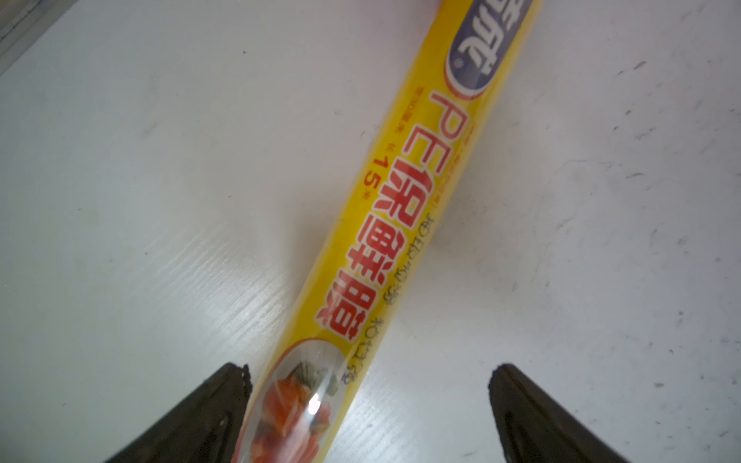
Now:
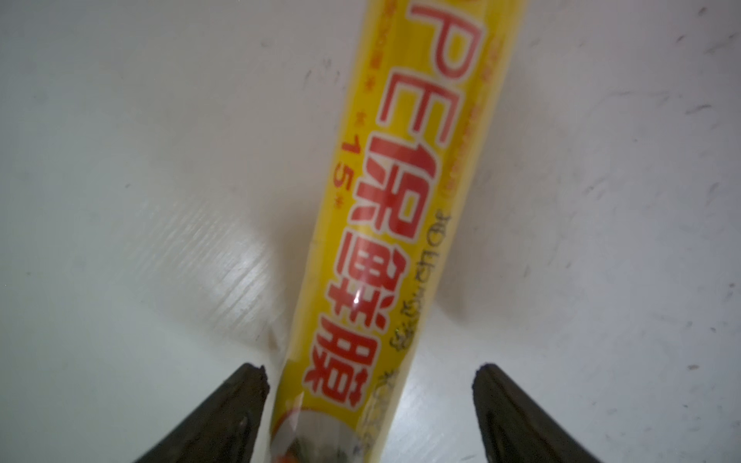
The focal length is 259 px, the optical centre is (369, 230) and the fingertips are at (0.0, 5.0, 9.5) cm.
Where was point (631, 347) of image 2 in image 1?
[603, 360]
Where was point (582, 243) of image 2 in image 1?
[557, 267]
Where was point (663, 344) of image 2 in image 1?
[629, 360]
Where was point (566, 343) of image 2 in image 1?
[548, 351]
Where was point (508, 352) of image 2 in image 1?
[498, 352]
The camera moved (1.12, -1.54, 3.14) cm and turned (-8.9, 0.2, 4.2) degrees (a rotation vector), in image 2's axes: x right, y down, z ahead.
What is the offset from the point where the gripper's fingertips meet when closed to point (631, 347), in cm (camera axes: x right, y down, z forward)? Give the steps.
In image 1: (603, 360)
Lens distortion: small
Corrected for the turn = (603, 360) rotated by (8.9, -0.2, -4.2) degrees = (595, 297)
Shift in y = 297 − 347 = -50 px
Pixels from centre = 297 − 230 = 67 px
Depth = (focal length × move down − pixels from centre × move ahead) / shift = (259 × (-1.54) − 67 × 3.14) / (-50) = (-398.86 − 210.38) / (-50) = -609.24 / (-50) = 12.2 cm
Right of the camera ≈ 12.4 cm
Down from the camera ≈ 5.2 cm
From the fingertips = (right, down, depth) − fingertips = (12.4, 5.2, 12.2) − (0.0, 5.0, 9.5) = (12.4, 0.2, 2.7) cm
Would the fingertips close on that exact spot? no
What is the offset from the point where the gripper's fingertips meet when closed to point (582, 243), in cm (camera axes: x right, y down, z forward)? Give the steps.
In image 1: (557, 267)
Lens distortion: small
Corrected for the turn = (557, 267) rotated by (8.9, -0.2, -4.2) degrees = (555, 213)
Shift in y = 213 − 243 = -30 px
Pixels from centre = 213 − 230 = -17 px
Depth = (focal length × move down − pixels from centre × move ahead) / shift = (259 × (-1.54) − (-17) × 3.14) / (-30) = (-398.86 − (-53.38)) / (-30) = -345.48 / (-30) = 11.5 cm
Right of the camera = (x − centre x) × depth / focal length = (582 − 369) × 11.5 / 259 = 9.5 cm
Down from the camera = (y − centre y) × depth / focal length = (243 − 230) × 11.5 / 259 = 0.6 cm
From the fingertips = (right, down, depth) − fingertips = (9.5, 0.6, 11.5) − (0.0, 5.0, 9.5) = (9.5, -4.4, 2.0) cm
Would the fingertips close on that exact spot? no
